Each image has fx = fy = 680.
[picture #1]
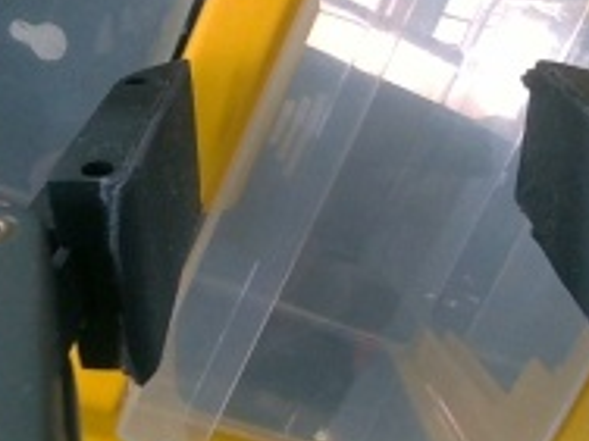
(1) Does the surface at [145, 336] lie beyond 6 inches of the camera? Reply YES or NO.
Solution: NO
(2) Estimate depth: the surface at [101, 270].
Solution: 3.0 inches
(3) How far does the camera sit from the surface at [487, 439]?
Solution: 5.5 inches
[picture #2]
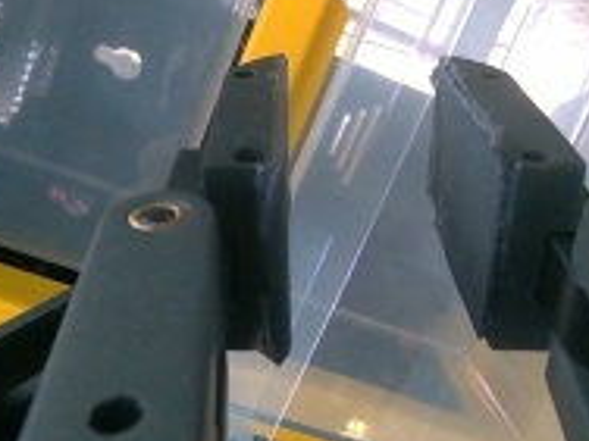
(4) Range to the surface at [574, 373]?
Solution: 3.2 inches
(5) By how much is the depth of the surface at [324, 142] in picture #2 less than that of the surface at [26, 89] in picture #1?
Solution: 2.8 inches
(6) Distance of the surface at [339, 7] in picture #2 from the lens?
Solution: 5.3 inches
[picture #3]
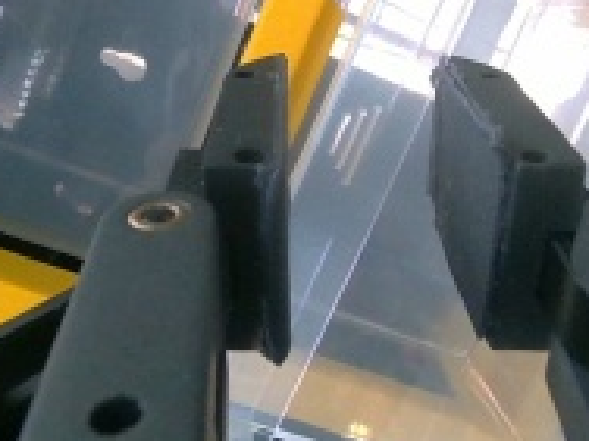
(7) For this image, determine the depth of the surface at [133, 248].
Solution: 2.9 inches
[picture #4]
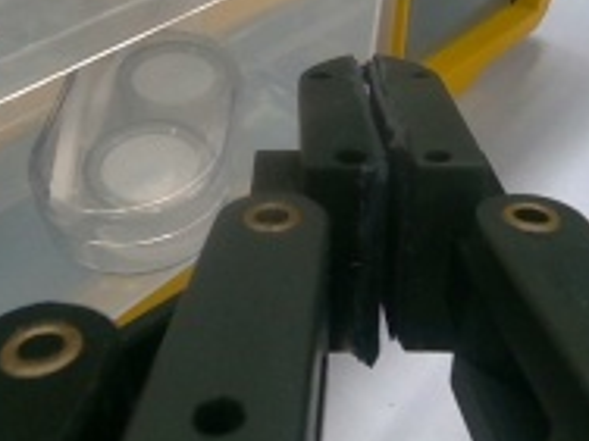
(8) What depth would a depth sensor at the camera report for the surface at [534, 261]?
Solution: 2.9 inches
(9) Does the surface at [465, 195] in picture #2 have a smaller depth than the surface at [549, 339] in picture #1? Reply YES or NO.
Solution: YES
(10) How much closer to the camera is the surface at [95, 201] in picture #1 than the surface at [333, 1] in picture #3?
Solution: 2.7 inches
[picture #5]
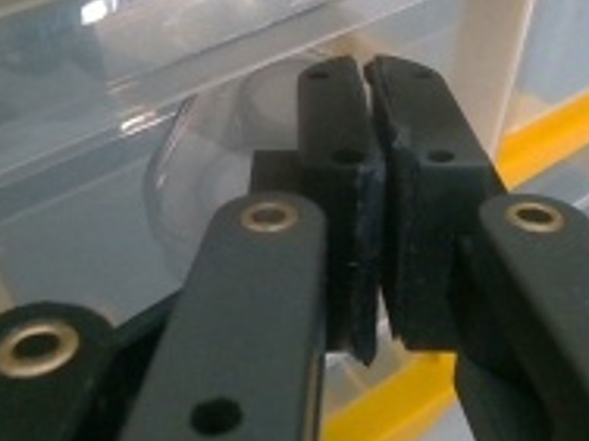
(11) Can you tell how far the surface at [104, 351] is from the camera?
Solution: 2.6 inches
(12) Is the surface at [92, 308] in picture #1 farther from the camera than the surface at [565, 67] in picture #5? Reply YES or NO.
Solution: NO
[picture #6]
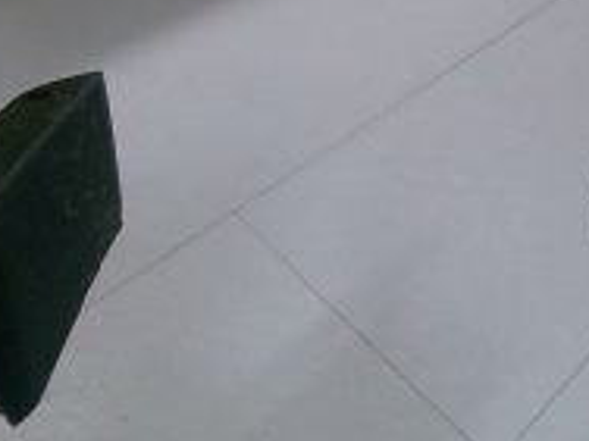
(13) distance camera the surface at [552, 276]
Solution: 7.2 inches
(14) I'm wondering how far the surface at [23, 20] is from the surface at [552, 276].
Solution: 7.7 inches
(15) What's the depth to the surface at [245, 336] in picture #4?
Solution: 2.6 inches
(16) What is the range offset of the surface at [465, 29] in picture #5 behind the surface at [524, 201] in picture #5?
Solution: 2.2 inches
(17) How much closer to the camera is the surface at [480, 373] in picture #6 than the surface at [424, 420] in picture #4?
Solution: 3.0 inches
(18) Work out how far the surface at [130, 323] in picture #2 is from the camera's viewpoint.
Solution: 2.5 inches
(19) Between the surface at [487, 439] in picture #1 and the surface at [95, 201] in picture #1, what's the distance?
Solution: 4.0 inches
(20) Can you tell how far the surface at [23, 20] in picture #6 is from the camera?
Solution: 9.5 inches
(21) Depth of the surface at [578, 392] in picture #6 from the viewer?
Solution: 6.5 inches
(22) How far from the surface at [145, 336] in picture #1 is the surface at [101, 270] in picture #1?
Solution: 0.4 inches
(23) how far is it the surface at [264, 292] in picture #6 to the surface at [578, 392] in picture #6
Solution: 3.2 inches
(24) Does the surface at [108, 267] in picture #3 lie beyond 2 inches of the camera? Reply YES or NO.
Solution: YES
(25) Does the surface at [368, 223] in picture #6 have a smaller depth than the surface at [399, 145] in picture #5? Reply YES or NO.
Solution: NO
